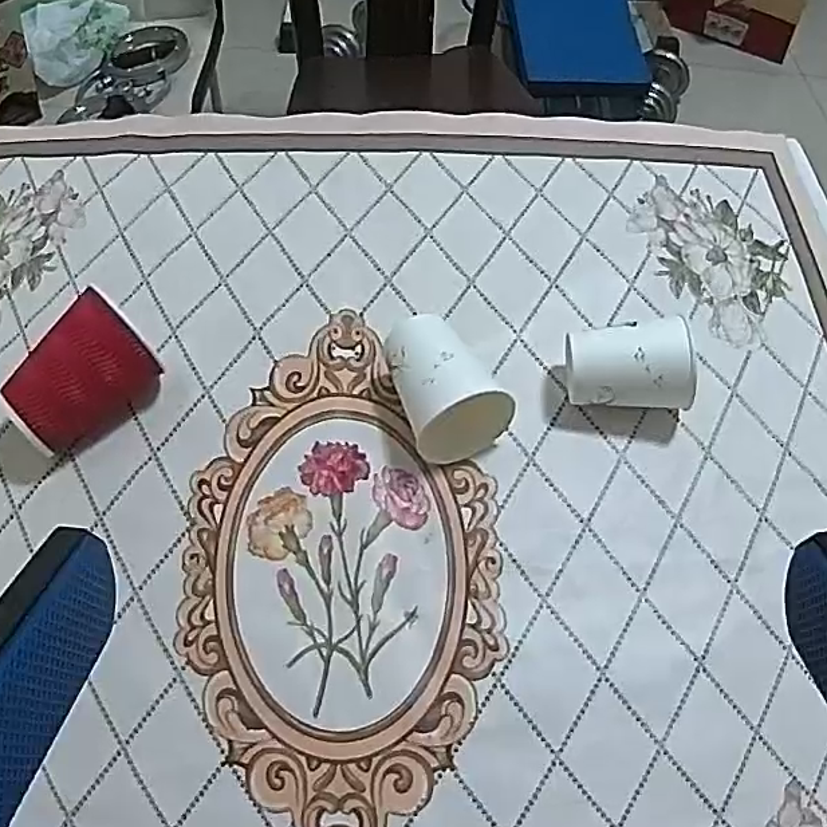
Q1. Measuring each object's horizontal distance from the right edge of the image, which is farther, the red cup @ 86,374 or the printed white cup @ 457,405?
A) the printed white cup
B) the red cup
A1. B) the red cup

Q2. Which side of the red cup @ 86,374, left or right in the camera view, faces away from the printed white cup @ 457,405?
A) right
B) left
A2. B) left

